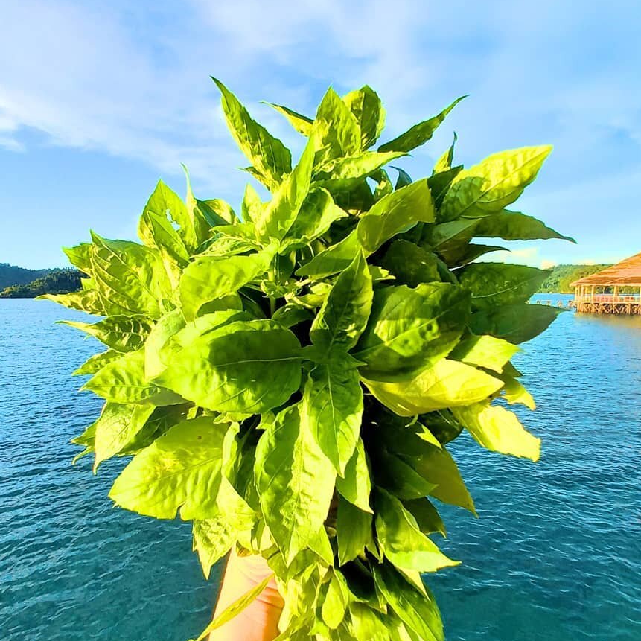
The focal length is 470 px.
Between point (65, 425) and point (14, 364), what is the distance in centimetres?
1139

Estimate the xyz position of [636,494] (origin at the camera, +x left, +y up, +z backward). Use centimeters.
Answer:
(-603, -332, -894)

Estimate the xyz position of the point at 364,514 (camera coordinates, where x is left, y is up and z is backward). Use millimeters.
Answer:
(-50, -221, -534)

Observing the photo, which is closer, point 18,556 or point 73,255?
point 73,255

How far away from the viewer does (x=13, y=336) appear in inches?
1290

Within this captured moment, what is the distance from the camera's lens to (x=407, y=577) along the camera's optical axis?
0.56 metres

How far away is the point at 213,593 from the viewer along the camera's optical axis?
21.8 ft

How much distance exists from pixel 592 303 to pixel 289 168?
52078 millimetres

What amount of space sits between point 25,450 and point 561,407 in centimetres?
1466

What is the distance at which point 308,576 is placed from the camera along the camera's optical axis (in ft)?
1.92

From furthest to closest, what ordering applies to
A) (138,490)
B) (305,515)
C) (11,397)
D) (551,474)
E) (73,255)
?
(11,397) > (551,474) > (73,255) > (138,490) > (305,515)

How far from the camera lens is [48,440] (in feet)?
38.3

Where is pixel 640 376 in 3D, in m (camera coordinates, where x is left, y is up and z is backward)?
(-12.46, -2.18, -18.42)

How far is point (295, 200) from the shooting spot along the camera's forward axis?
490mm

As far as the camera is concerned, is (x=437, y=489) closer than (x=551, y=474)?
Yes

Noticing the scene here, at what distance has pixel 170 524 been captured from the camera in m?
8.23

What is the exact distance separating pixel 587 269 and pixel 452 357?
85.6 metres

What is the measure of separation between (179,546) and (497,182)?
8.46 metres

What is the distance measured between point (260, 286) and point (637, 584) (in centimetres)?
848

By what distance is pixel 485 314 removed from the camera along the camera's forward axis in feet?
1.85

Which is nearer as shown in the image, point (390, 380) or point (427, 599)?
point (390, 380)

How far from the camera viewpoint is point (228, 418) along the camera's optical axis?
1.57 feet

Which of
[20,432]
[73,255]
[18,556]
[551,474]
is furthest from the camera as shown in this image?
[20,432]
